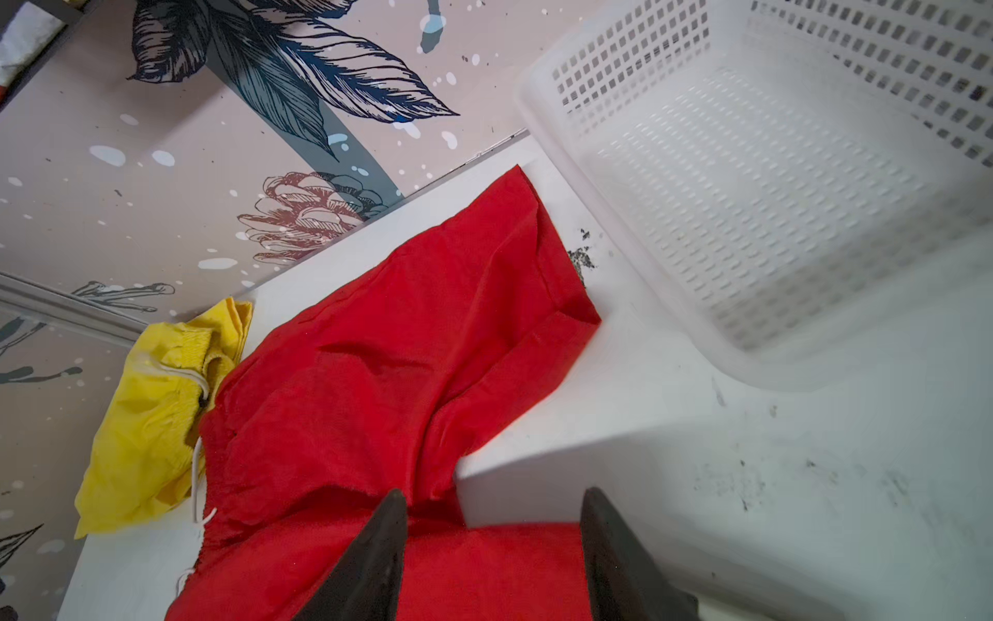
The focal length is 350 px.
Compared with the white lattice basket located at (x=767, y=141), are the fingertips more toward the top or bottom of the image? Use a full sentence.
The fingertips are closer to the bottom edge than the white lattice basket located at (x=767, y=141).

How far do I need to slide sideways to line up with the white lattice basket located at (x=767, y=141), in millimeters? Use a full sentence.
To line the gripper up with the white lattice basket located at (x=767, y=141), it needs to move 257 mm to the right.

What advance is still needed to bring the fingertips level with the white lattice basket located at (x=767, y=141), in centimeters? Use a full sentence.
Looking down the gripper's axis, the fingertips are behind the white lattice basket located at (x=767, y=141) by 28.9 cm.

